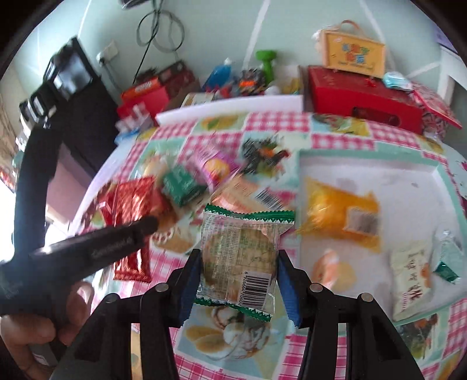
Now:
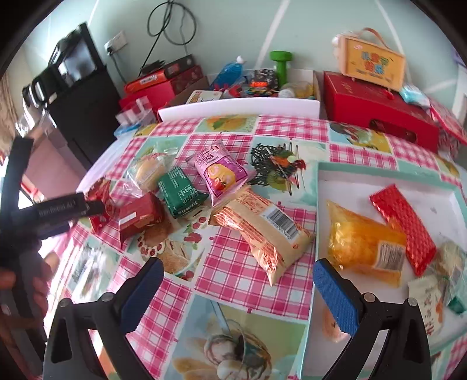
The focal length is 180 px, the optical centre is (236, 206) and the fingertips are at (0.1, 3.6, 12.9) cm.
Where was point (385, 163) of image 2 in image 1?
[364, 146]
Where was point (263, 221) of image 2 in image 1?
[252, 201]
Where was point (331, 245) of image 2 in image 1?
[308, 214]
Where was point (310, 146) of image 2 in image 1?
[294, 137]
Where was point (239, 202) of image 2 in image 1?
[232, 188]
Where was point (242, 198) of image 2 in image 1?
[235, 185]
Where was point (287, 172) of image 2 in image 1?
[274, 160]
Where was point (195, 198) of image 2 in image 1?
[196, 190]
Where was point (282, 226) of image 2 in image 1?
[268, 203]
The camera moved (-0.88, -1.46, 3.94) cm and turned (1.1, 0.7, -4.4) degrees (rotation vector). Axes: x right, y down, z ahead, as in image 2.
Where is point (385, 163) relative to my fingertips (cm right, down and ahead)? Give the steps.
Match in image 1: (364, 146)
Lens distortion: too large to triangulate
Estimated depth: about 20.4 cm
Right of the camera: about 23.3 cm
Down from the camera: about -6.7 cm
Offset = (right, down, depth) - fingertips = (23.3, -6.7, 20.4) - (0.1, 3.6, 12.9) = (23.2, -10.3, 7.5) cm
Would the fingertips close on that exact spot? no
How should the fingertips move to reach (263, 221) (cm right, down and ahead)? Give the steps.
Match in image 1: (252, 201)
Lens distortion: too large to triangulate
Estimated depth: about 16.2 cm
Right of the camera = (x - centre x) * depth / focal length = (263 - 236) * 16.2 / 180 = 2.4 cm
Down from the camera = (y - centre y) * depth / focal length = (221 - 206) * 16.2 / 180 = 1.4 cm
Offset = (right, down, depth) - fingertips = (2.4, 1.4, 16.2) - (0.1, 3.6, 12.9) = (2.3, -2.2, 3.3) cm
Would the fingertips close on that exact spot? no
